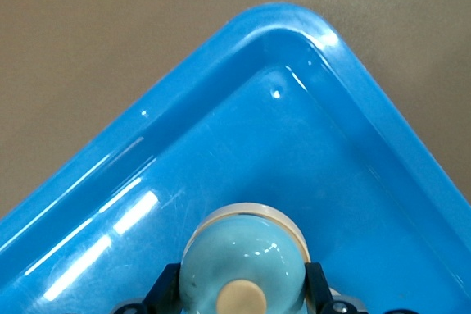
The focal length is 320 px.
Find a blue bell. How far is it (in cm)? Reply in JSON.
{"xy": [239, 288], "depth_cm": 12.1}
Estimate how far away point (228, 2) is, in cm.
18.6
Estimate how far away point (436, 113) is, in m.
0.190
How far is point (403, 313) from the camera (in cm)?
10.4
